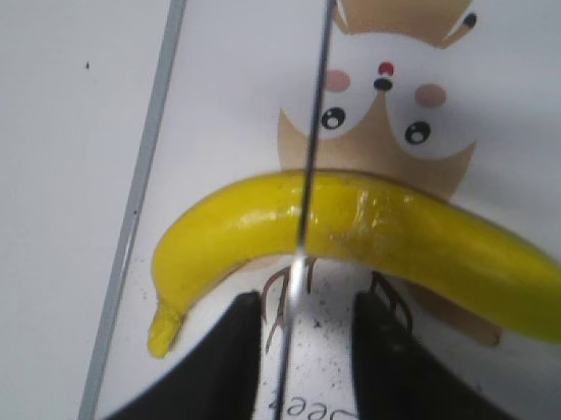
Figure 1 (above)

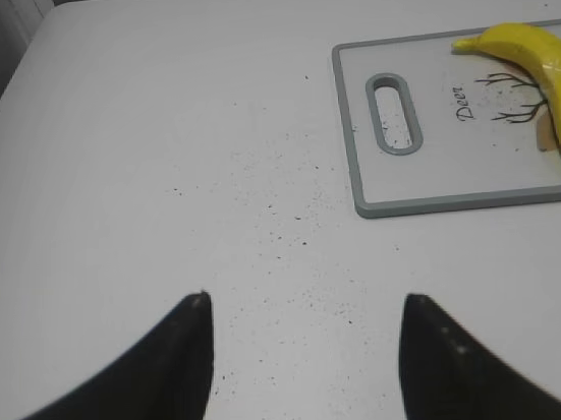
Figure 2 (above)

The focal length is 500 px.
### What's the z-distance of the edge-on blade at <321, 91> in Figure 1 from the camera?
22.6 cm

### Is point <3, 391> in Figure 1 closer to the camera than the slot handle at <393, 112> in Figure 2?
Yes

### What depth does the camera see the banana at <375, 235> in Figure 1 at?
18.9 cm

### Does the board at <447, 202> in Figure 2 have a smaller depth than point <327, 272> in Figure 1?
No

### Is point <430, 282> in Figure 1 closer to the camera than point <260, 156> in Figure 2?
Yes

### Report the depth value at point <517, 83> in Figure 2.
46.0 cm

